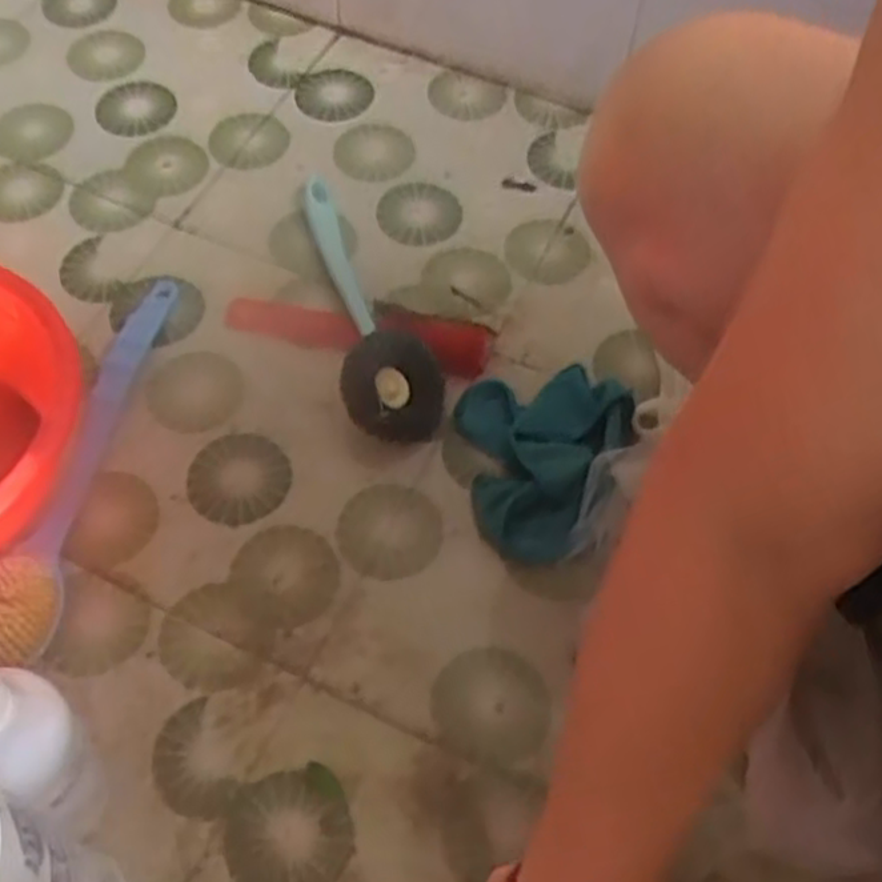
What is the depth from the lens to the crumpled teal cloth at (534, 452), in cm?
68.0
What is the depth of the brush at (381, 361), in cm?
74.8
